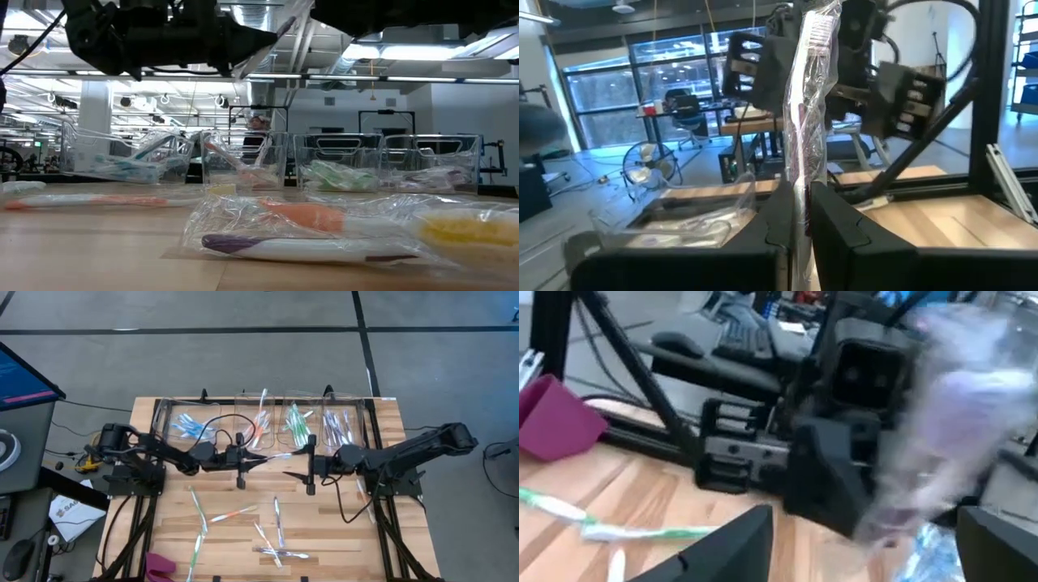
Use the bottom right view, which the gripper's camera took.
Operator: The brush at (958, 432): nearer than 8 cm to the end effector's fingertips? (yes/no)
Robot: Yes
